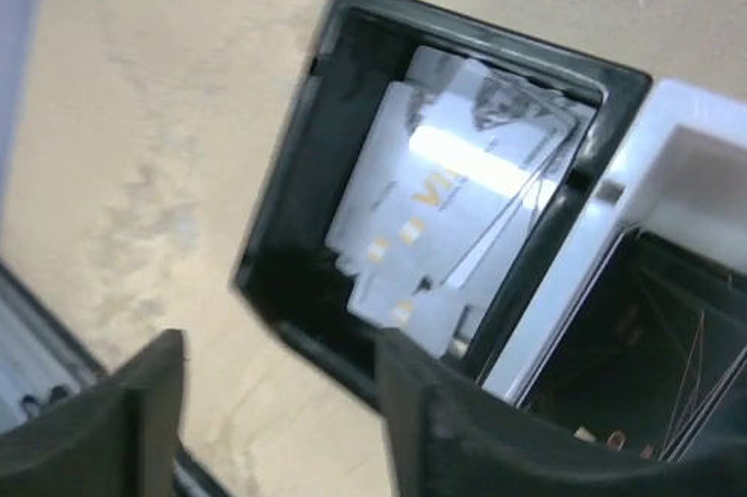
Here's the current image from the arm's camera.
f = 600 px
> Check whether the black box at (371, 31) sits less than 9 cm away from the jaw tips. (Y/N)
N.
